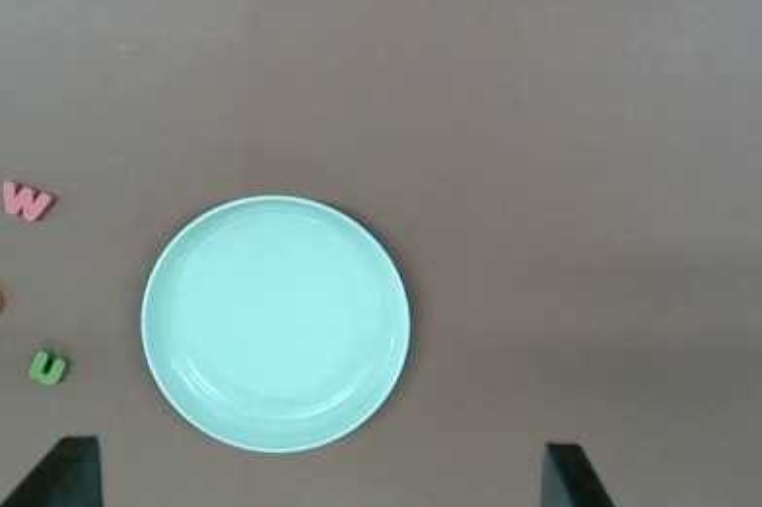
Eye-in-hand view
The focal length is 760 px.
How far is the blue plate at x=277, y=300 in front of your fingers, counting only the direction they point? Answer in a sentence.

Along where the gripper points, the separation between its tips and the blue plate at x=277, y=300 is 406 mm.

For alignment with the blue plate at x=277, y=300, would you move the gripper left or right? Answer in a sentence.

In this image, the blue plate at x=277, y=300 sits on the gripper's left.

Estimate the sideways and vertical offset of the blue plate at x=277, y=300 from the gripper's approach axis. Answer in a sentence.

In the end effector's frame, pointing the fingers straight at the blue plate at x=277, y=300 calls for a shift of 62 mm to the left and 75 mm down.

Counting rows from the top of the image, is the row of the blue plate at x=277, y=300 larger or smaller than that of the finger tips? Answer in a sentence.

The row number is smaller for the blue plate at x=277, y=300.

